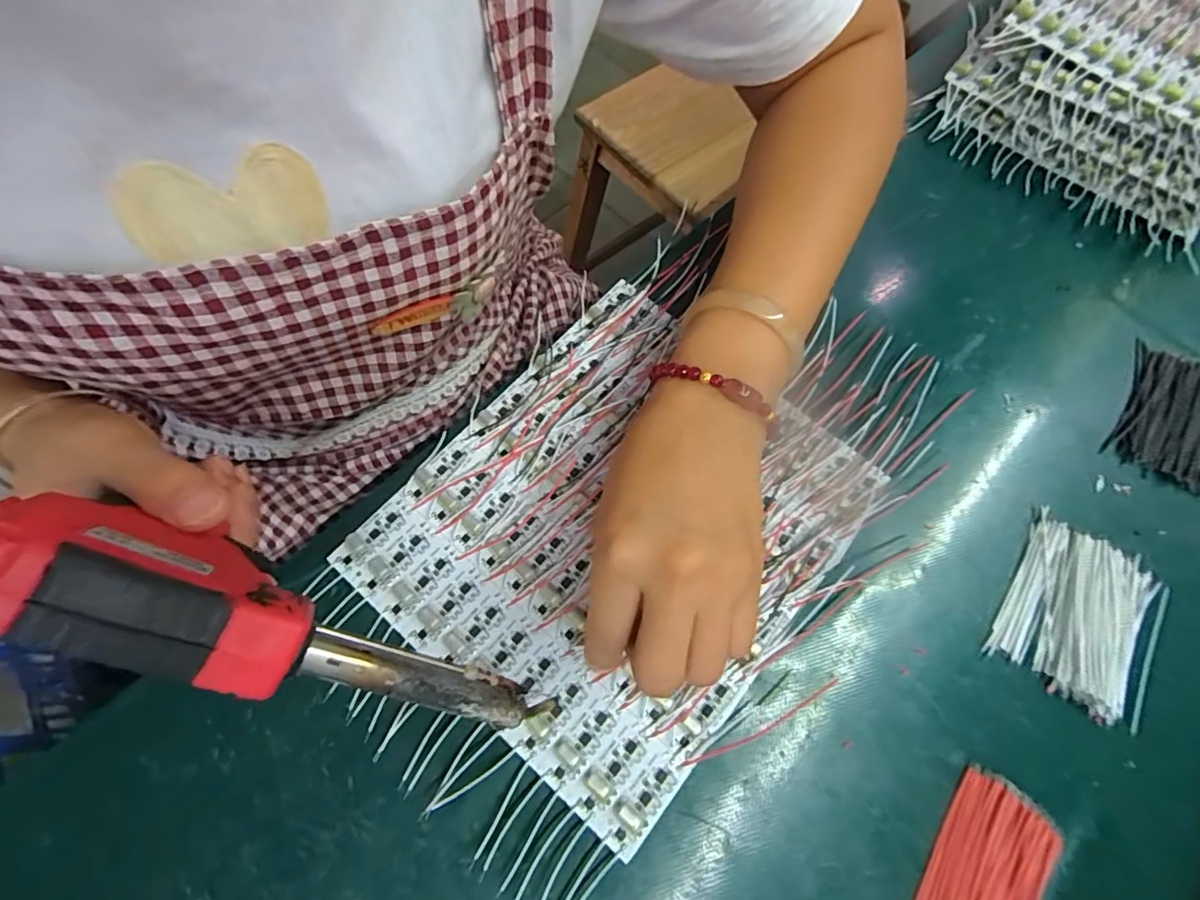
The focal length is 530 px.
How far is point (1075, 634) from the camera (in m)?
0.266
